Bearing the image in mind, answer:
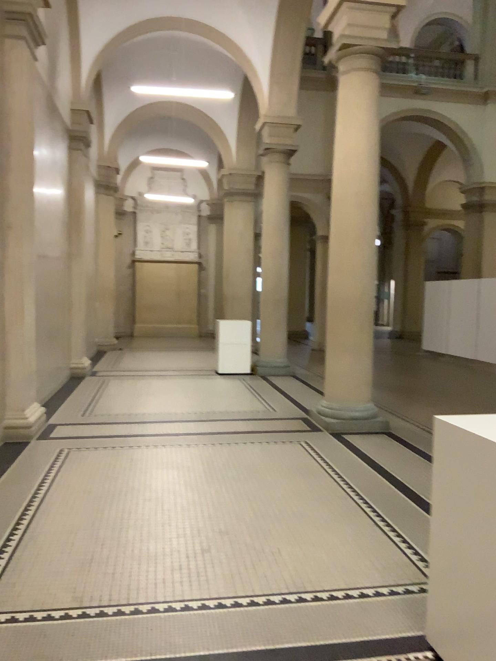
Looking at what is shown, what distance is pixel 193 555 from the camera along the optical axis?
10.2 ft

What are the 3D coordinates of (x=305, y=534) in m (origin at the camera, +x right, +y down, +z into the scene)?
(0.35, 1.27, 3.42)

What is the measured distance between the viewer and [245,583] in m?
2.83

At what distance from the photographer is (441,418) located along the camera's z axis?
2287 mm

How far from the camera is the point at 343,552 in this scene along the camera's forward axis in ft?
10.5

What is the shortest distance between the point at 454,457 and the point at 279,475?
8.38ft

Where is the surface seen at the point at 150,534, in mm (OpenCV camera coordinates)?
(-606, 1259, 3379)

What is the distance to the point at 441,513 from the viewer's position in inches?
87.9

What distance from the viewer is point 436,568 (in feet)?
7.39

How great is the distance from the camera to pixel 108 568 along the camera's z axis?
2.96m

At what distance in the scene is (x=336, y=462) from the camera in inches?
191

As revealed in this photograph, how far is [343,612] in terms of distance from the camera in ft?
8.52

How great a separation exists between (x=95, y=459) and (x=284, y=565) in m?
2.34

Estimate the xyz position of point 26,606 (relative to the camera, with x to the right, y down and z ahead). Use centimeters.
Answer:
(-105, 131, 260)
